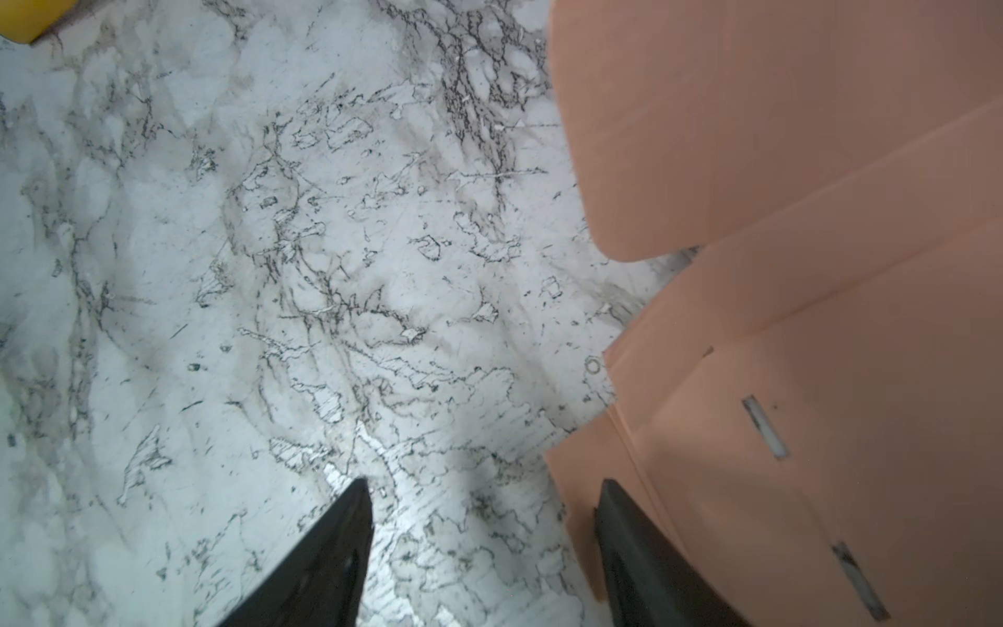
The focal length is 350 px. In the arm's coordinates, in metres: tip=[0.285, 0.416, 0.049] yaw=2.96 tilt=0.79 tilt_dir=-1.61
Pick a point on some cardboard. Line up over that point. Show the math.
Cardboard: at (701, 81)
Spot straight below the gripper: (503, 485)
Gap right in the image ≈ 0.050 m
Gap up in the image ≈ 0.083 m
Image right, in the arm's axes = (cos(yaw), sin(yaw)) = (cos(2.96), sin(2.96)) = (-0.984, 0.181)
Image up, in the arm's axes = (-sin(yaw), cos(yaw)) = (-0.181, -0.984)
Move = gap right × image right + gap up × image up = 0.050 × (-0.984, 0.181) + 0.083 × (-0.181, -0.984) = (-0.064, -0.073) m
Goal = tip + move = (0.285, 0.416) + (-0.064, -0.073) = (0.221, 0.343) m
Length of the move = √((-0.064)² + (-0.073)²) = 0.097 m
Already lined up (within 0.02 m)? 0.097 ≥ 0.02, so no
